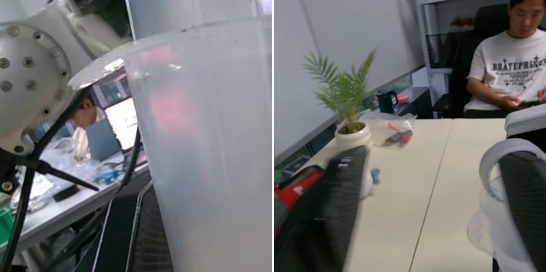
Q: In three-dimensional space, how far apart are the point at (45, 137) and the point at (150, 198), in m?
A: 0.179 metres
Q: please estimate depth for the point at (5, 91)
Use m.
A: 0.215 metres
Q: Please identify which of the point at (45, 137) and the point at (127, 254) is nearest the camera.
A: the point at (127, 254)
Q: Depth estimate for the point at (231, 34), please. Use m.
A: 0.072 metres
Q: Q: distance between the point at (211, 174) and the point at (171, 26), in m?
A: 0.032 metres
Q: Q: distance between the point at (127, 254) and the point at (231, 34), in m?
A: 0.043 metres
